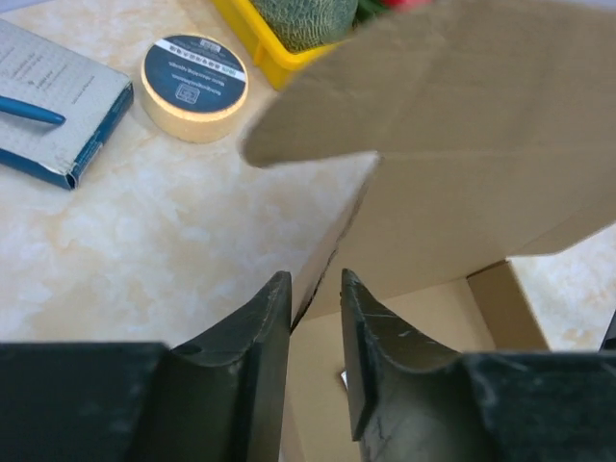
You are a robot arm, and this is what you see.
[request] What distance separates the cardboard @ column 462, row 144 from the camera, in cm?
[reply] 15.3 centimetres
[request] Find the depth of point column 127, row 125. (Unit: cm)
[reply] 36.1 centimetres
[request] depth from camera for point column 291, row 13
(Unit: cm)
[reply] 37.4 centimetres
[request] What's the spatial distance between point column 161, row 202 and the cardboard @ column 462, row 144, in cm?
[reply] 27.9 centimetres
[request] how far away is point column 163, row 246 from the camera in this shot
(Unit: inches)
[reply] 13.1 inches
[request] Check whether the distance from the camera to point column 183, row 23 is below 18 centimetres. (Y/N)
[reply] N
